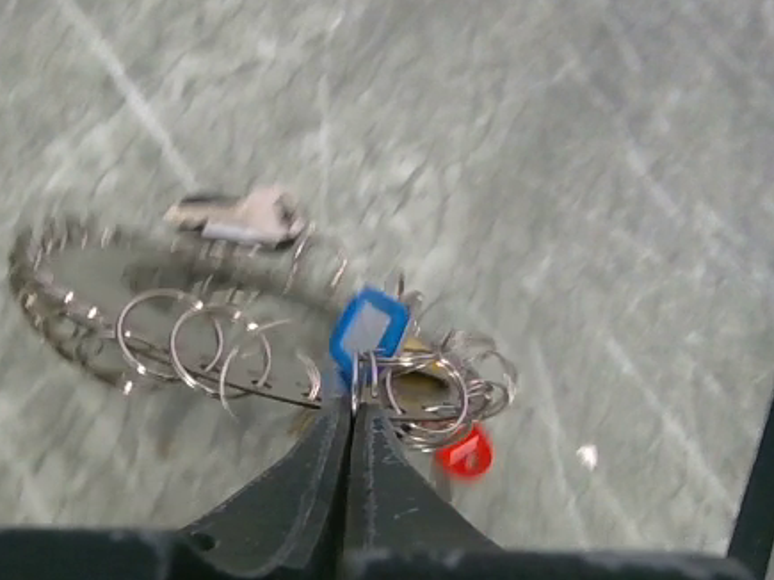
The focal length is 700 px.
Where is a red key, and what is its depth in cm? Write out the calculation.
Pixel: (467, 459)
Opposite edges: (447, 470), (490, 442)
Span in the image = √((490 − 447)² + (470 − 442)²) = 51 px
Real span ≈ 2.1 cm
Depth = focal length × real span ÷ span in the image = 700 × 2.1 ÷ 51 = 28.8 cm
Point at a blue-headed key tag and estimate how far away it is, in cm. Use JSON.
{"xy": [372, 322], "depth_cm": 19.8}
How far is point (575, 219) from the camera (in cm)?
34.1
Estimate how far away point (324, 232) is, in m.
0.29
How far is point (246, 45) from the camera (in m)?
0.32
